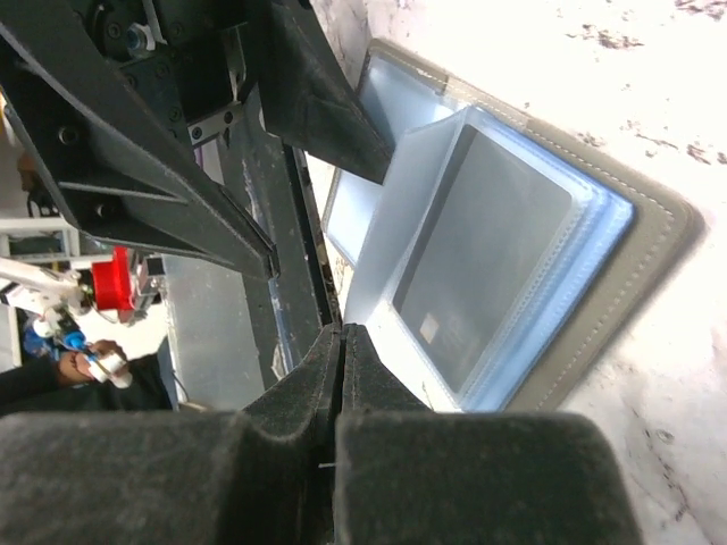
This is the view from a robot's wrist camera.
Q: how far apart the surface at 431,420 and the surface at 590,34
Tell me briefly.
A: About 13.7 cm, straight-line.
Q: Looking at this photo, is the surface at 431,420 or the surface at 46,127 farther from where the picture was taken? Tell me briefly.
A: Farther: the surface at 46,127
Q: What's the z-distance of the surface at 590,34 from the camera? Tell me briefly.
A: Close to 12.7 cm.
Q: In terms of distance to the camera, which is greater: the surface at 561,404 or the surface at 352,108? Tell me briefly.
A: The surface at 352,108.
Q: Let me know the depth of the surface at 653,85. Tell me briefly.
A: The camera is 11.5 cm from the surface at 653,85.
Q: What depth does the camera see the surface at 461,82 at? Tell me briefly.
A: Somewhere near 16.9 cm.
Q: What distance separates the surface at 46,127 from the surface at 352,108? Tell me briefly.
A: 10.9 cm or so.
